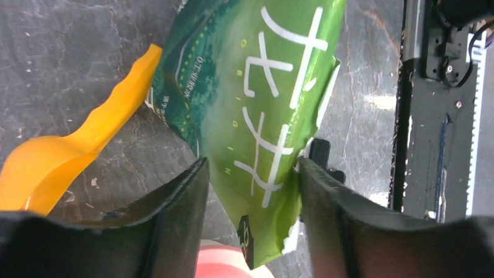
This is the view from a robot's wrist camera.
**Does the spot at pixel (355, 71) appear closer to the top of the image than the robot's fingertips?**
Yes.

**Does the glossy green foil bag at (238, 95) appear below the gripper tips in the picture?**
No.

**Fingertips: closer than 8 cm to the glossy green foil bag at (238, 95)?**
Yes.

